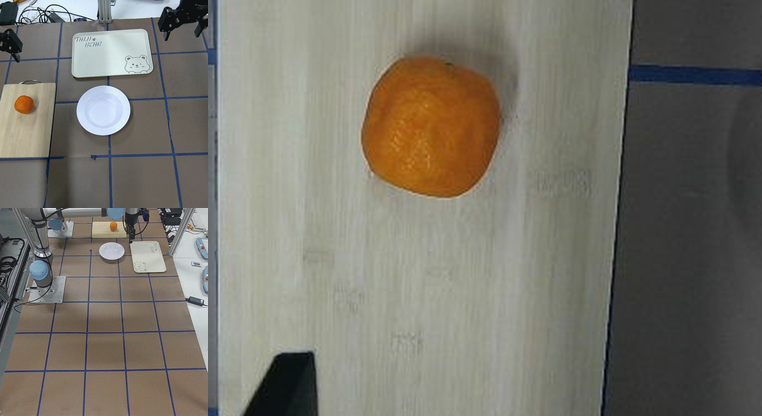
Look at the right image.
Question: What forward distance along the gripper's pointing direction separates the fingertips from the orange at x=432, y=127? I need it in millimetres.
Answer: Around 231 millimetres

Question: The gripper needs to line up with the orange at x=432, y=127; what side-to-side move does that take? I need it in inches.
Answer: Left by 1.6 inches

